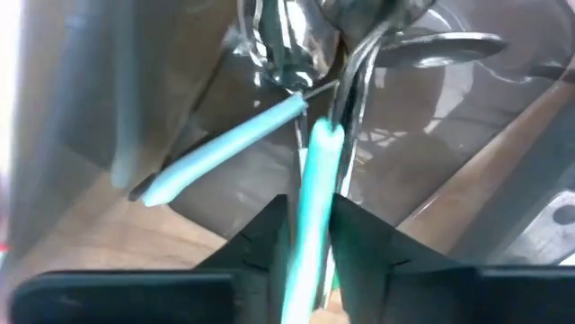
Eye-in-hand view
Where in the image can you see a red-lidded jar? No red-lidded jar in view.
Find any metal utensil heads. Give the pixel, then the depth in cm. [296, 37], 10.0 centimetres
Locate a light-blue utensil handle with one point. [310, 181]
Does the camera see the spot at pixel [502, 133] at a greater distance than the spot at pixel [357, 76]? Yes.
Calculate the distance from the spot at pixel [238, 218] to the spot at pixel [503, 162]. About 13.5 centimetres.
